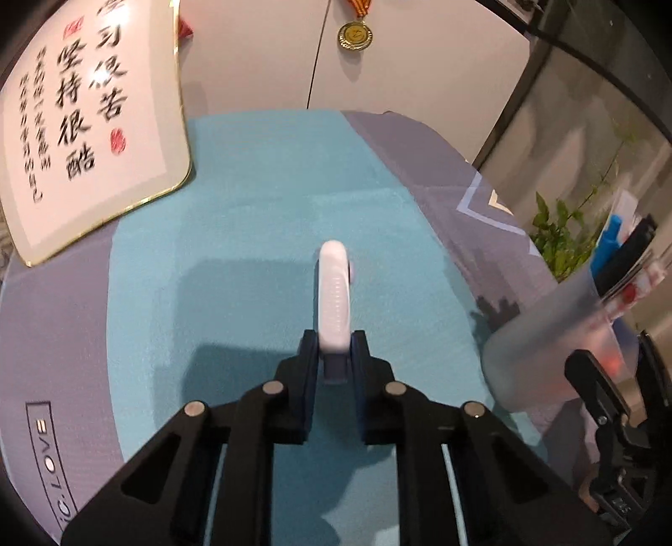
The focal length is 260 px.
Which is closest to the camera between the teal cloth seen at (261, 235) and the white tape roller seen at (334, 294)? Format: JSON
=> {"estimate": "white tape roller"}
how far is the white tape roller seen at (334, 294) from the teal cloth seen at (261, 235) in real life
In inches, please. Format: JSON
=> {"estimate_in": 2.8}
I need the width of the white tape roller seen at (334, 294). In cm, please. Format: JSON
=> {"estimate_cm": 1.7}
